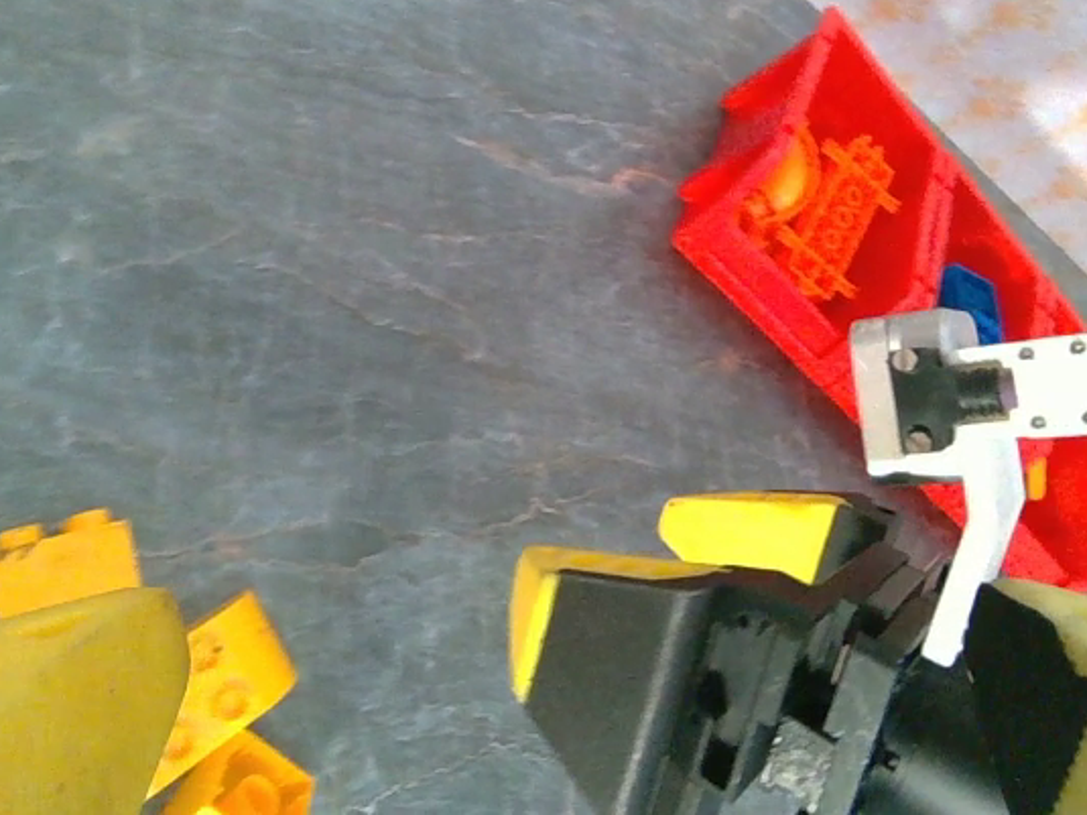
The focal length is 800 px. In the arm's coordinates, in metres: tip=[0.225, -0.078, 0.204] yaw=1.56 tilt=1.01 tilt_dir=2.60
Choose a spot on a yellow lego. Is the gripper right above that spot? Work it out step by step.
Yellow lego: at (35, 570)
Spot straight below the gripper: (169, 635)
Error right in the image: about -0.041 m
Error up in the image: about 0.015 m
Image right, in the arm's axes = (cos(yaw), sin(yaw)) = (cos(1.56), sin(1.56)) = (0.011, 1.000)
Image up, in the arm's axes = (-sin(yaw), cos(yaw)) = (-1.000, 0.011)
Move = error right * image right + error up * image up = -0.041 * (0.011, 1.000) + 0.015 * (-1.000, 0.011) = (-0.015, -0.041) m
Target = tip + move = (0.225, -0.078) + (-0.015, -0.041) = (0.210, -0.119) m
Length of the move = sqrt((-0.015)^2 + (-0.041)^2) = 0.044 m
Lined up (within 0.02 m)? 0.044 >= 0.02, so no
